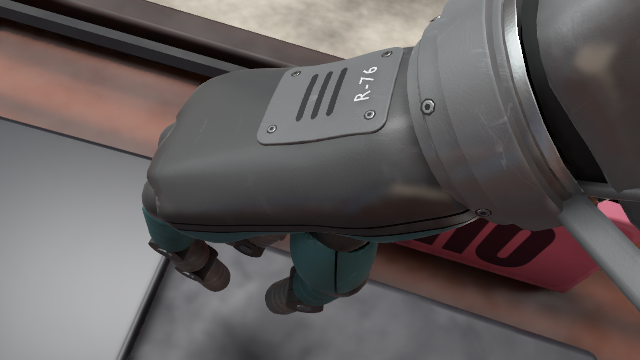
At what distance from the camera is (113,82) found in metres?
0.385

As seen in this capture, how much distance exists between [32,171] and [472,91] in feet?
0.925

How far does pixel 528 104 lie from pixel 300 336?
0.702ft

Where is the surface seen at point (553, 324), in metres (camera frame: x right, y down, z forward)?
(0.148, 0.092, 0.331)

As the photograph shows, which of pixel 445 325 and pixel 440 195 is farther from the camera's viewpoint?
pixel 445 325

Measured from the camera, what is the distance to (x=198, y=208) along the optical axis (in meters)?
0.155

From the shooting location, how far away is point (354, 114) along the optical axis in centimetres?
13.7

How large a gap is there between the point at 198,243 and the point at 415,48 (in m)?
0.127

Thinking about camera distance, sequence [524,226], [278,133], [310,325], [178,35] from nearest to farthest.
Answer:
[524,226] < [278,133] < [310,325] < [178,35]

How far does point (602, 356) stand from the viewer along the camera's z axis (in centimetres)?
32.4

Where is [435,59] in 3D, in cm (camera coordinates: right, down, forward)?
(2.7, -2.8, 12.2)

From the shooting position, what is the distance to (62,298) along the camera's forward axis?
0.270 m

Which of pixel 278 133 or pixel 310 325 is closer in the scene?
pixel 278 133

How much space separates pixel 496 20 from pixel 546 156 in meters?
0.031

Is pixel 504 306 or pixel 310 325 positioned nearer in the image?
pixel 310 325

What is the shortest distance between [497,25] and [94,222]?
0.254 meters

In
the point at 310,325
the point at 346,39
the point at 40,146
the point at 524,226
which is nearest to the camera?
the point at 524,226

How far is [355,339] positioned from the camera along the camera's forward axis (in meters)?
0.291

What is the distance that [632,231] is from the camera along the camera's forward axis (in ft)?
0.901

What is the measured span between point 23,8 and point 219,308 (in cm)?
27.6

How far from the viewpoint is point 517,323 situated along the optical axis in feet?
1.076

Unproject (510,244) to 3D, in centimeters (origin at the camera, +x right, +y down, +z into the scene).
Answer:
(11.4, 3.9, 31.2)

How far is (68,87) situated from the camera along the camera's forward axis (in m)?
0.376
